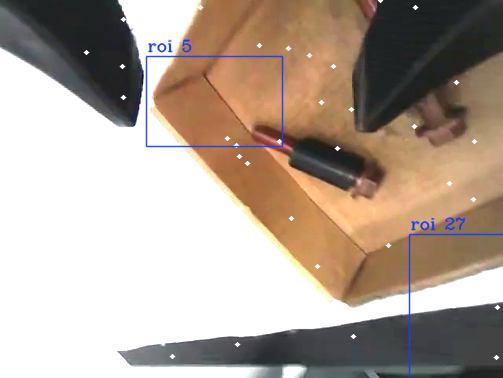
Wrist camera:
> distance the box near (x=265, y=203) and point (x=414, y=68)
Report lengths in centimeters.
around 12.7 centimetres
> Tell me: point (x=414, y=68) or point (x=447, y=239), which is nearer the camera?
point (x=414, y=68)
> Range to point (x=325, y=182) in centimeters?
around 21.0 centimetres
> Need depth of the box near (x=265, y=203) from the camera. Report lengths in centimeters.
around 20.2 centimetres
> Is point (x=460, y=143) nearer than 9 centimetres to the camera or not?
nope
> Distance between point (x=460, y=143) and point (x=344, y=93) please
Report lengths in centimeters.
around 5.4 centimetres
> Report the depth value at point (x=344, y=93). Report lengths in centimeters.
around 17.9 centimetres
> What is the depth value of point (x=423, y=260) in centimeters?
around 17.8 centimetres
